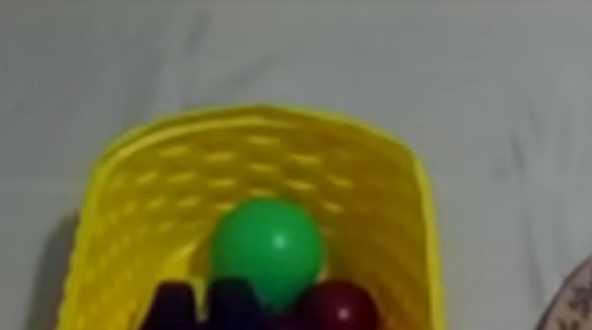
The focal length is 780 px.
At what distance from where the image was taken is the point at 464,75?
0.628 meters

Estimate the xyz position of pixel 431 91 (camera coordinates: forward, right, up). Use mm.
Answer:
(618, 109, 57)

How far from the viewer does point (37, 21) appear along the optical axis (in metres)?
0.672

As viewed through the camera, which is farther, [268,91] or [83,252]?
[268,91]

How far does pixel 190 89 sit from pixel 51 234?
0.556 feet

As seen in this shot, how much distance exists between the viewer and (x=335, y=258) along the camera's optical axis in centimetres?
50.5

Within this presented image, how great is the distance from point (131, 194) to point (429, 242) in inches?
6.79

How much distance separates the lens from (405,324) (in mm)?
422

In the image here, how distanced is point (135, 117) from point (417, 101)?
8.72 inches

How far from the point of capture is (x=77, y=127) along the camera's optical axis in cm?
58.9

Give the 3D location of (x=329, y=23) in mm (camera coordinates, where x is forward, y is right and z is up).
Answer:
(672, 30, 123)

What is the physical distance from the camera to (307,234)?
45.8 cm

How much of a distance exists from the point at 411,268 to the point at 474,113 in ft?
0.674

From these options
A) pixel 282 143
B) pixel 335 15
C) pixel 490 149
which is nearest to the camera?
pixel 282 143

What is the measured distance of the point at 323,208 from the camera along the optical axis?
499 mm

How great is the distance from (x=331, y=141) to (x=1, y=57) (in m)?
0.336

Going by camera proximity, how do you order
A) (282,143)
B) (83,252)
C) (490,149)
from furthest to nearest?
(490,149) → (282,143) → (83,252)

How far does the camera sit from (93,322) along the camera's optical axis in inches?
15.56

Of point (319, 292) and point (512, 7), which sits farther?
point (512, 7)

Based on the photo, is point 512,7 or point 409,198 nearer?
point 409,198

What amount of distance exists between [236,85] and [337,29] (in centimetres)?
10.8

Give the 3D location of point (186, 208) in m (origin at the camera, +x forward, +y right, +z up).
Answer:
(0.486, -0.068, -0.027)

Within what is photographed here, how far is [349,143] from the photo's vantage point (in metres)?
0.464
